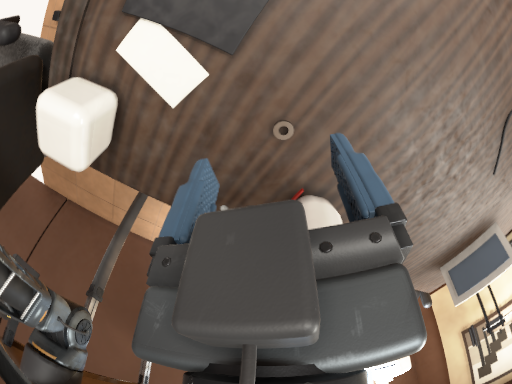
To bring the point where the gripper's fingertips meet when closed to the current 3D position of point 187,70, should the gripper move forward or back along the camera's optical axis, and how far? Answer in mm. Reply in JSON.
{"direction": "forward", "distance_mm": 168}

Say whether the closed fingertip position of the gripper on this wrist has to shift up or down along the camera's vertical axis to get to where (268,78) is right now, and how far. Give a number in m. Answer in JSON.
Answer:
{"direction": "up", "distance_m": 0.177}

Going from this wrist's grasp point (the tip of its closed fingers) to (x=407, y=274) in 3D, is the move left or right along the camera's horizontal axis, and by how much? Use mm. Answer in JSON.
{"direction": "right", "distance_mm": 35}

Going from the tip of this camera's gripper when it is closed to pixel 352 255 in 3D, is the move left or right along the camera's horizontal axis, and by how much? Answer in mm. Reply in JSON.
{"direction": "right", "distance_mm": 20}

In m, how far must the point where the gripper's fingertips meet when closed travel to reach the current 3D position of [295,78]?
0.260

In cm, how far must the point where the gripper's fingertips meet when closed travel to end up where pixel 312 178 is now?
34.4

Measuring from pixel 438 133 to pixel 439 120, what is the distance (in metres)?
0.036

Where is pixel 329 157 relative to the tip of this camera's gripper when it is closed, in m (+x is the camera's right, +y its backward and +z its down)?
(0.150, -0.284, -0.052)

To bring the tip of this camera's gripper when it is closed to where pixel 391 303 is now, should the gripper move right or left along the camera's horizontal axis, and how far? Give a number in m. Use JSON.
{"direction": "right", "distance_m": 0.027}

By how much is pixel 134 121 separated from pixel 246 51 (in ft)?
0.896

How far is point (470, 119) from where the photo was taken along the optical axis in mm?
329

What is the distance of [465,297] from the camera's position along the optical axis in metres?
0.622

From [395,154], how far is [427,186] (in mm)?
195

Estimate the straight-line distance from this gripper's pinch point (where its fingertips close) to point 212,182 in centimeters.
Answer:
4.7

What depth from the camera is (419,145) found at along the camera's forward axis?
1.314ft

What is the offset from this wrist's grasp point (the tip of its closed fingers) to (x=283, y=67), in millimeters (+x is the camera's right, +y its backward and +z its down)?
(37, -167, -193)

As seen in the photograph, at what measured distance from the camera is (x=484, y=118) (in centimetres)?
31.5

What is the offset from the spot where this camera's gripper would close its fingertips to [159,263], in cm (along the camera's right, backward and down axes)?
(-5.0, 7.9, 5.2)

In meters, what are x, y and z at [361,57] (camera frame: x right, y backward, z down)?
(0.190, -0.296, -0.243)

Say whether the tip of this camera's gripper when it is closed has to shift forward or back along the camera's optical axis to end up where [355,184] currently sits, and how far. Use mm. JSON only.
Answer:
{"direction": "back", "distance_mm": 58}
